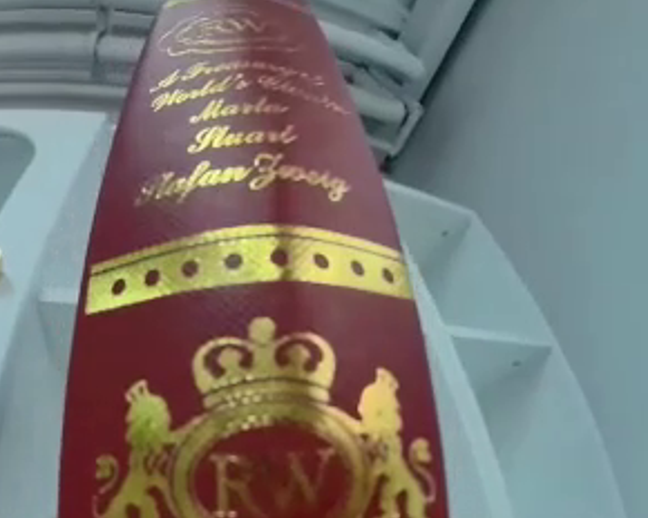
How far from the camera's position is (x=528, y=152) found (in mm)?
966

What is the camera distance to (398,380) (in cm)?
6.1

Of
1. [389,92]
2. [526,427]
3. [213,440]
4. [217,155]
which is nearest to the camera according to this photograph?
[213,440]

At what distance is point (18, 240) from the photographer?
20.9 centimetres

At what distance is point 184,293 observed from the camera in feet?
0.186

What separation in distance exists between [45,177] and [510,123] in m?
1.181

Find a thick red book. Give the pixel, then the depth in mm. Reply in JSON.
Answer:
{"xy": [249, 414], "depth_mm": 49}

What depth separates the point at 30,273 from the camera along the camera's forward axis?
193 mm

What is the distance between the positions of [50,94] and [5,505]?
1.178m

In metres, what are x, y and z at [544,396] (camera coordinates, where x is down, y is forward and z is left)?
(0.200, 0.491, -0.365)

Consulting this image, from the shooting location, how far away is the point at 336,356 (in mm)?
57

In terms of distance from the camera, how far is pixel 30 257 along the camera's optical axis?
7.95 inches

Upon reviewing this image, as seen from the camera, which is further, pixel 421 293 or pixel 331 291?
pixel 421 293

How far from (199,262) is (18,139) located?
46.2 cm

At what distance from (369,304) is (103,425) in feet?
0.179

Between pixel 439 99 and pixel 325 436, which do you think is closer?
pixel 325 436

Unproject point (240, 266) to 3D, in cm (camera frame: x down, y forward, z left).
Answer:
(0.1, 6.0, 1.5)

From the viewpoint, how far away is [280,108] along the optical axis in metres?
0.086
